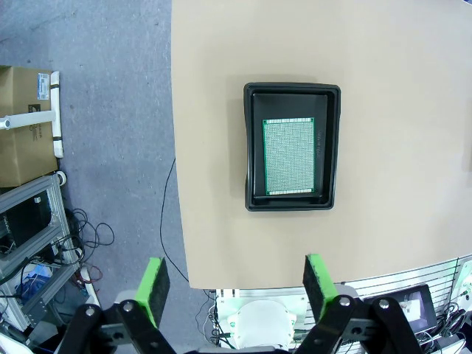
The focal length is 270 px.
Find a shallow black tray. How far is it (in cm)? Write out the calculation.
Position in the image: (254, 147)
Edge pixels: (292, 82), (292, 210)
Size in pixels = 210 − 82 = 128 px
Actual size ≈ 18.9 cm
Distance from the camera = focal length × actual size ÷ size in pixels = 270 × 18.9 ÷ 128 = 39.9 cm
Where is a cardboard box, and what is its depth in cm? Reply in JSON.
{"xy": [26, 126], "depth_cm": 101.0}
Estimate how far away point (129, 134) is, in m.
1.247
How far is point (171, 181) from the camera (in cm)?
131.2
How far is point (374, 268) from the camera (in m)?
0.466
